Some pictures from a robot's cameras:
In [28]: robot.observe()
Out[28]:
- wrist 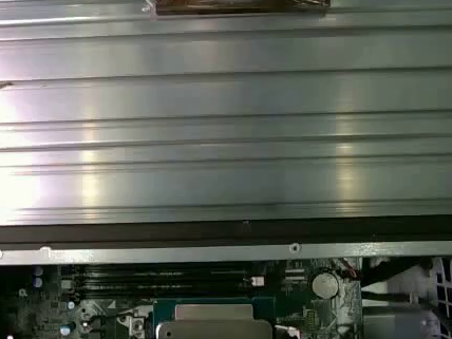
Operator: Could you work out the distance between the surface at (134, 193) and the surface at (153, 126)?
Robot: 6.4 centimetres.
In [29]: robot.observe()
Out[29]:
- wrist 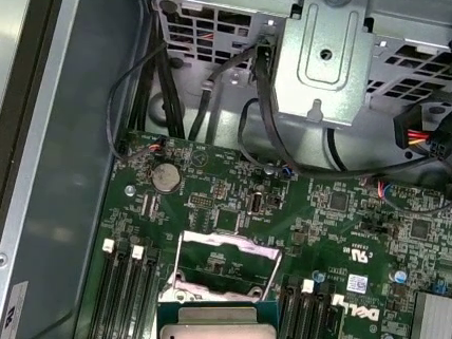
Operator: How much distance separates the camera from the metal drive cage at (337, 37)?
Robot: 23.2 centimetres.
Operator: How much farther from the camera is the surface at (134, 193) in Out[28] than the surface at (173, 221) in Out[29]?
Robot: 7.5 centimetres.
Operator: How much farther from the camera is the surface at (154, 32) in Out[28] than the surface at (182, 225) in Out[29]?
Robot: 9.4 centimetres.
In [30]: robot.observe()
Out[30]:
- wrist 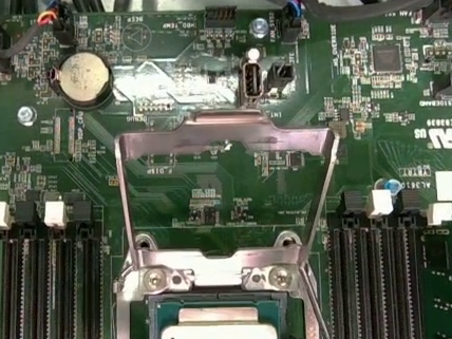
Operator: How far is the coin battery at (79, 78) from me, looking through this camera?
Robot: 16.0 centimetres.
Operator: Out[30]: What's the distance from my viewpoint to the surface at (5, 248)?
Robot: 14.9 centimetres.
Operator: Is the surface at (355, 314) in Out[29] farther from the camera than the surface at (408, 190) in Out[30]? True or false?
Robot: True.
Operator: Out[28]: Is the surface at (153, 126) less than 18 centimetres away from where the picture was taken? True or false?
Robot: False.
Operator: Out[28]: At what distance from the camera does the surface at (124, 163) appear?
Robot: 37.2 centimetres.
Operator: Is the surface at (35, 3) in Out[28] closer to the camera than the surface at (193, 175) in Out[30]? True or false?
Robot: False.
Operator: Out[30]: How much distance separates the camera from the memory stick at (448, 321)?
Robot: 14.6 centimetres.
